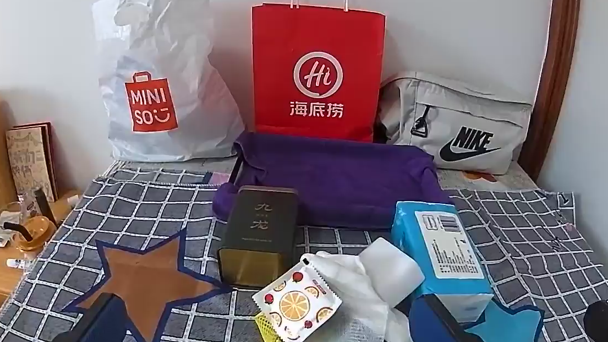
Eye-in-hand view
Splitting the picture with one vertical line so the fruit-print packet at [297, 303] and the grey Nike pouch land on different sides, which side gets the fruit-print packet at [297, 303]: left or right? left
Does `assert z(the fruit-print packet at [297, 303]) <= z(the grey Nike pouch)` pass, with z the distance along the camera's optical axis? yes
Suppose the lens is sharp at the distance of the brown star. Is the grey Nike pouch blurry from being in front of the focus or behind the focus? behind the focus
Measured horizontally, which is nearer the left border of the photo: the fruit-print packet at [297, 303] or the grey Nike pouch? the fruit-print packet
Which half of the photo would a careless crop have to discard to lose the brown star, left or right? left
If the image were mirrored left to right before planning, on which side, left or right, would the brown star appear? right
